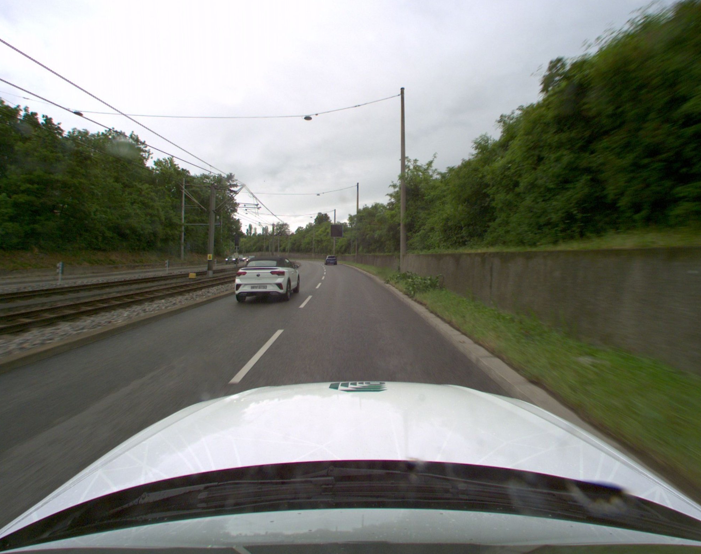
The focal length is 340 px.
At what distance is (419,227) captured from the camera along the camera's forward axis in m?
20.1

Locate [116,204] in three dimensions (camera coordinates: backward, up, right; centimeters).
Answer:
(-3416, 720, -2354)

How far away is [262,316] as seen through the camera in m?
8.79

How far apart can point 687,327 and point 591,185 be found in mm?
4533

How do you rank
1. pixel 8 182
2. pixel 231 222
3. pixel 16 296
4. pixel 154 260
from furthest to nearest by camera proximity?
pixel 231 222 → pixel 154 260 → pixel 8 182 → pixel 16 296

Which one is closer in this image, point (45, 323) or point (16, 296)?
point (45, 323)

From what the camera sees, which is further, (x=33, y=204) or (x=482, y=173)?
(x=33, y=204)

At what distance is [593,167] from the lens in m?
6.04

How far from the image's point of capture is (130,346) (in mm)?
6116

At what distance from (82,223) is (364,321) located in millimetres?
35870

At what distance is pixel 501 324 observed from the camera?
6.13 m

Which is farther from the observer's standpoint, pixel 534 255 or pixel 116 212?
pixel 116 212

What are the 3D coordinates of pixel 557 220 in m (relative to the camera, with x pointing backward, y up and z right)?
(-7.62, 1.27, 4.67)

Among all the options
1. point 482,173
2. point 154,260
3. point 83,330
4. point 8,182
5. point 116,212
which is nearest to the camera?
point 83,330

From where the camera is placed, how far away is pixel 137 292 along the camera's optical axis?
13462 mm

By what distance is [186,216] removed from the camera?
5102 centimetres

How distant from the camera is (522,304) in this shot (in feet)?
21.6

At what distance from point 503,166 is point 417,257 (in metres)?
7.50

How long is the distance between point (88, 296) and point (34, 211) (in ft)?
68.5

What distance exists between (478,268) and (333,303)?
451 cm

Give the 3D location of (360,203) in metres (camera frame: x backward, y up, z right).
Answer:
(-50.26, 10.90, 1.58)

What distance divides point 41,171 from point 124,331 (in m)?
26.8

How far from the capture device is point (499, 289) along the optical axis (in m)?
7.67
